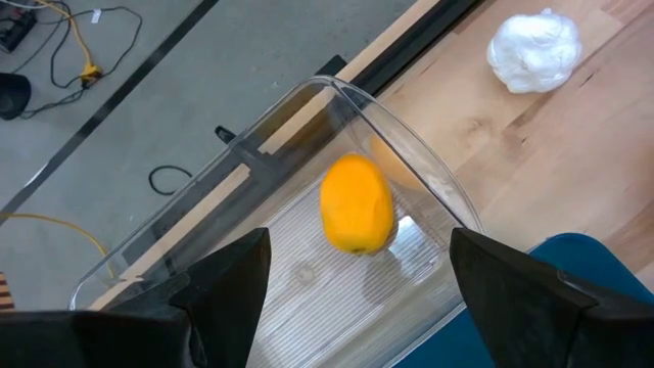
If you tore the picture into two strips with a vertical tear separating the white garlic bulb from the smooth orange oval fruit seen at (x=355, y=189), which strip would the white garlic bulb be on, the left or right strip? Return JSON.

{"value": "right"}

If this photo were flipped left-to-right, would the white garlic bulb be to the right or left of the smooth orange oval fruit seen at (x=355, y=189)? Return JSON.

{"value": "left"}

